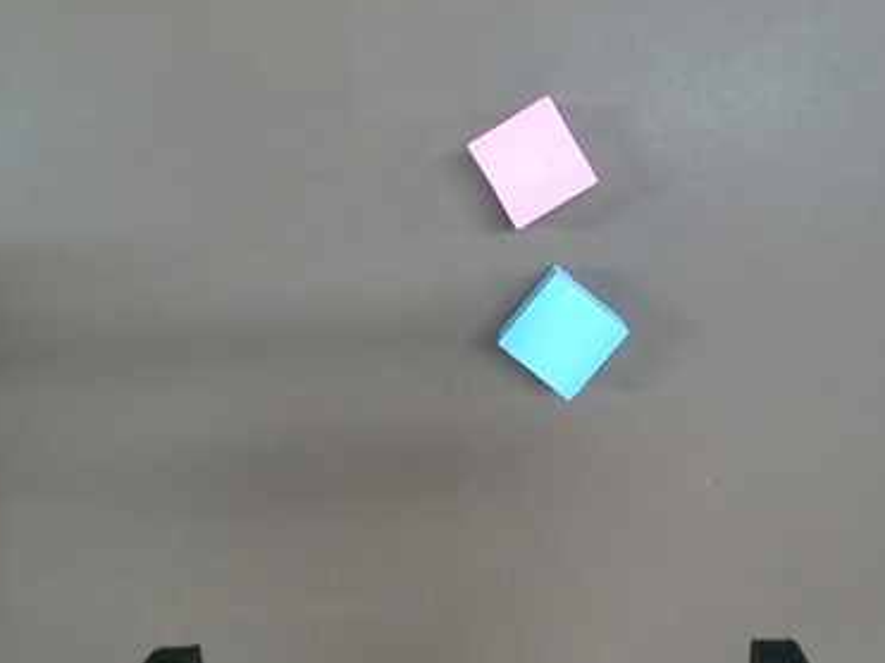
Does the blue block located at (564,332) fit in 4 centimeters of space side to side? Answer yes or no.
No.
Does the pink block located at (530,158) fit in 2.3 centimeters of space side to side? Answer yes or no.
No.
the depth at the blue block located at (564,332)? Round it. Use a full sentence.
Measured from the camera, the blue block located at (564,332) is 59 centimeters away.
